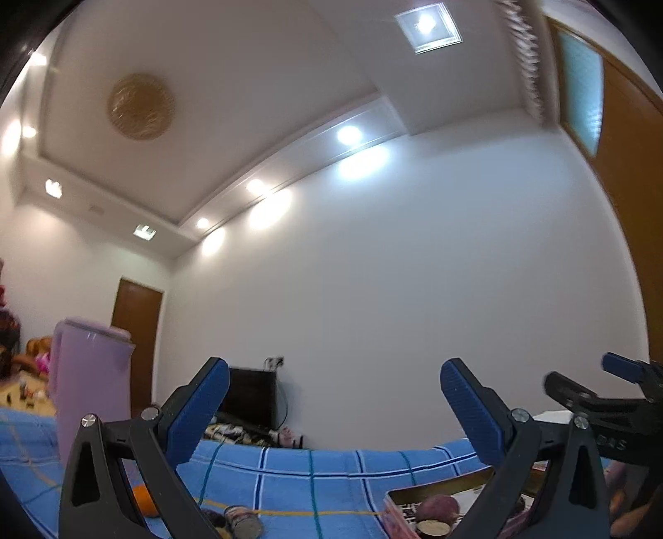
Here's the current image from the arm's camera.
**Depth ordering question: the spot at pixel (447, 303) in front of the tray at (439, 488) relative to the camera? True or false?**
False

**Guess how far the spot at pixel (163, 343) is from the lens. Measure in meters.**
Approximately 3.462 m.

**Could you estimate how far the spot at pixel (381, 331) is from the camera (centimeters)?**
Estimated at 146.7 cm.

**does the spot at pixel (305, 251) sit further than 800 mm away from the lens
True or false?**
True

